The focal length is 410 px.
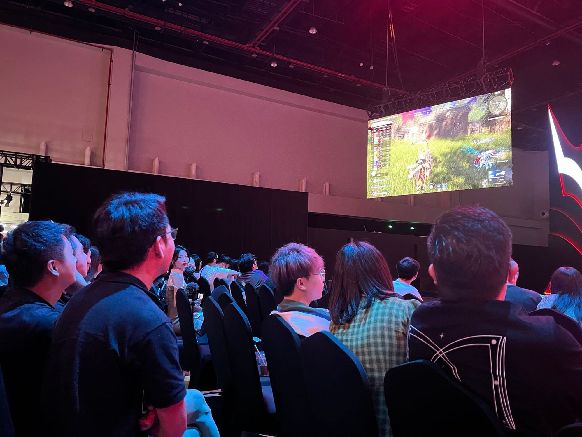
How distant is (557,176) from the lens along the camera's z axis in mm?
7573

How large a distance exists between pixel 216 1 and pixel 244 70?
295cm

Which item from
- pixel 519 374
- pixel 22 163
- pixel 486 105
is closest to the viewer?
pixel 519 374

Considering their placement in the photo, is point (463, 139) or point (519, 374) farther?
point (463, 139)

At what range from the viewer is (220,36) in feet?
27.2

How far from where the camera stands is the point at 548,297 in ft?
9.19

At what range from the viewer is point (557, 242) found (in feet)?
25.5

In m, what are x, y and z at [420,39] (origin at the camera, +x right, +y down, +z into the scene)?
(2.55, -3.52, 8.04)

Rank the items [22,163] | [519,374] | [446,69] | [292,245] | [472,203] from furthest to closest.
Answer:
[472,203] → [446,69] → [22,163] → [292,245] → [519,374]

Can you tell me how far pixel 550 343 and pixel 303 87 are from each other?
10557mm

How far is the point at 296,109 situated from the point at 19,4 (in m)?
6.20

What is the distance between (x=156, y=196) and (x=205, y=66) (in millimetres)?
9079

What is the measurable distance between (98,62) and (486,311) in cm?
934

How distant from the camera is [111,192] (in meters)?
8.01

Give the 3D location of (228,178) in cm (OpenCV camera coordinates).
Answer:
(-151, -96, 988)

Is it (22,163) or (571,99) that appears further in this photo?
(571,99)

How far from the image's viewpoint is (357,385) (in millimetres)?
1294

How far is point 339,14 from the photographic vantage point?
7.39 m

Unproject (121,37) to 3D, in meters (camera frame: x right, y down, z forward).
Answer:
(-3.55, -3.79, 8.56)

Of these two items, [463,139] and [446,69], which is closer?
[463,139]

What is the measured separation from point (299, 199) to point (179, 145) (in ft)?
10.3

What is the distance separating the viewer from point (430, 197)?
12484mm

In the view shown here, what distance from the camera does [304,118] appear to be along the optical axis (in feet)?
36.0
